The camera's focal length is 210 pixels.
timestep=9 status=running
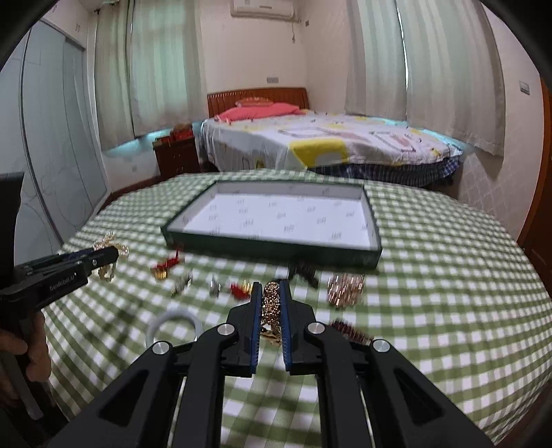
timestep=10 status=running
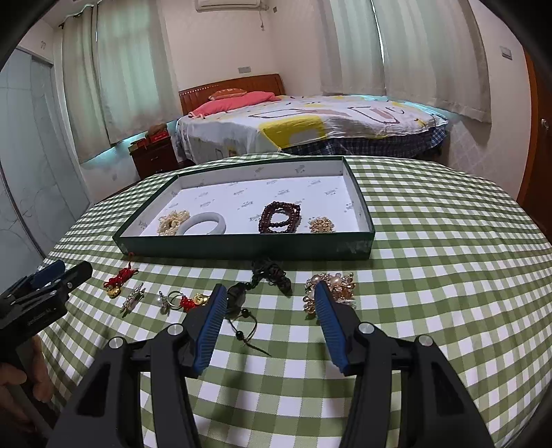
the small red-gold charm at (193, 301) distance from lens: 17.8 cm.
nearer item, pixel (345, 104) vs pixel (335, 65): Pixel (345, 104).
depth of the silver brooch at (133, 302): 18.9 cm.
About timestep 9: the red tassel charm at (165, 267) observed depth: 27.6 cm.
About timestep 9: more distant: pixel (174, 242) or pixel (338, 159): Pixel (338, 159).
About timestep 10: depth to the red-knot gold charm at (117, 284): 20.8 cm.
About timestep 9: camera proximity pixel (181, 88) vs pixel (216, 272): Pixel (216, 272).
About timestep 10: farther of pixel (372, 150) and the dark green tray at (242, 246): Pixel (372, 150).
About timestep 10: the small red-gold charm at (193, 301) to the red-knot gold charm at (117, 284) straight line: 12.3 cm.
